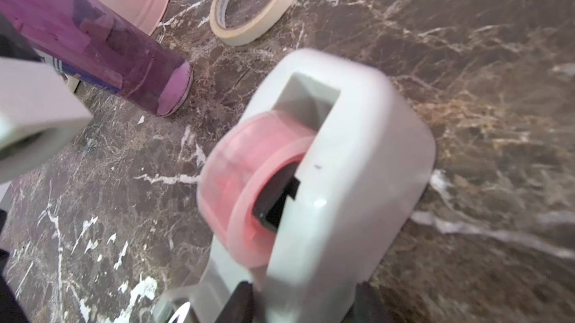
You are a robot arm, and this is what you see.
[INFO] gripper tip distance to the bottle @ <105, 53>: 19.0cm.
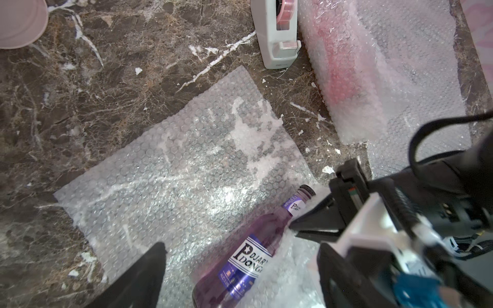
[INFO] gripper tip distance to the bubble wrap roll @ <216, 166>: 17.6cm.
